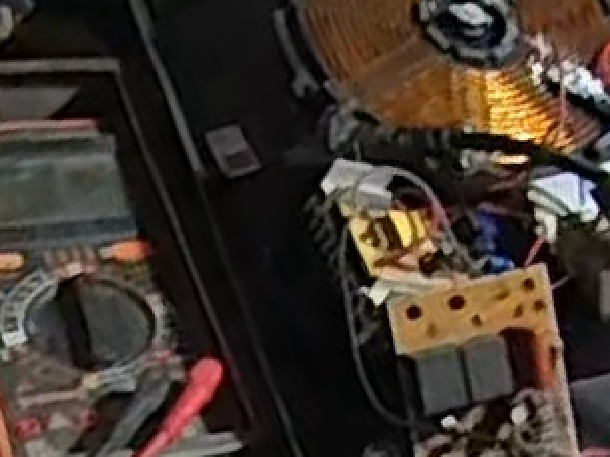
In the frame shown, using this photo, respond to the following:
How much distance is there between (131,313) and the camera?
0.526 metres

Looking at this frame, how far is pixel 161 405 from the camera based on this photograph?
484 millimetres

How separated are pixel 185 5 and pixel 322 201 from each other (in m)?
0.184

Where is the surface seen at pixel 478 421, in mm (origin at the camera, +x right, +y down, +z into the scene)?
(58, 65, 473)

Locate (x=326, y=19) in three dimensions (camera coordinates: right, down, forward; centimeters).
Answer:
(0.9, -8.7, 58.7)

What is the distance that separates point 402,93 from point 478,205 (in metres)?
0.077

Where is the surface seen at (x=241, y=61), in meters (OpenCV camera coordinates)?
(-0.027, -0.074, 0.628)

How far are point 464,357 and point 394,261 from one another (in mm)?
45

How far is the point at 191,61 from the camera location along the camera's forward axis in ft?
2.107

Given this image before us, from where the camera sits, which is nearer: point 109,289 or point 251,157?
point 109,289

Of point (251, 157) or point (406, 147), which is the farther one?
point (251, 157)

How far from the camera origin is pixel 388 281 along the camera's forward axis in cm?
47.4

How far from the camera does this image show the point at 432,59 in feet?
1.930

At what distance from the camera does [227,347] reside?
1.644 ft

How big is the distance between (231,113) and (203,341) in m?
0.140

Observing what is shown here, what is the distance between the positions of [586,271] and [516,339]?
0.054 meters

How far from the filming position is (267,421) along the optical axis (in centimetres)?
47.5

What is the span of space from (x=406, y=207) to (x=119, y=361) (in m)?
0.114

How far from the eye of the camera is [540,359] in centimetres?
47.1

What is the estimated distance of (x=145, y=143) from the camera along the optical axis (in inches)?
22.68
